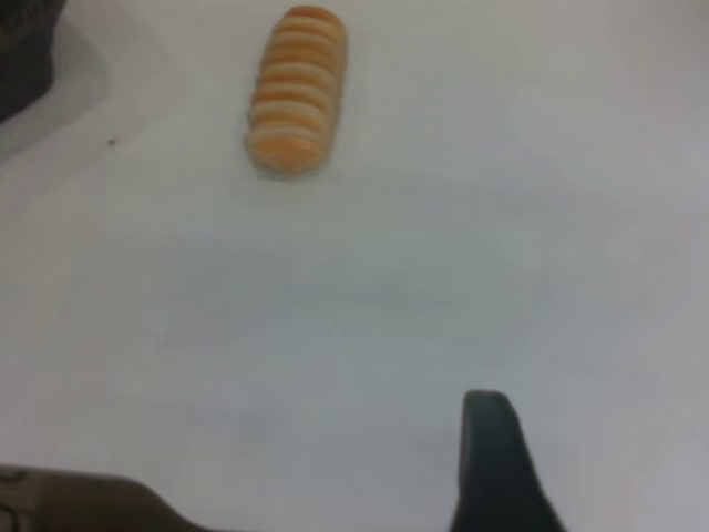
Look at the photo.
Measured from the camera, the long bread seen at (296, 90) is 490 millimeters away.
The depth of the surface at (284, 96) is 489 millimeters.
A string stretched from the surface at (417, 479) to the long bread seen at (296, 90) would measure 281 millimeters.
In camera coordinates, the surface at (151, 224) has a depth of 485 millimeters.
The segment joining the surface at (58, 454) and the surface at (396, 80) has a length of 368 millimeters.
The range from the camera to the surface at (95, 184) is 500 millimeters.
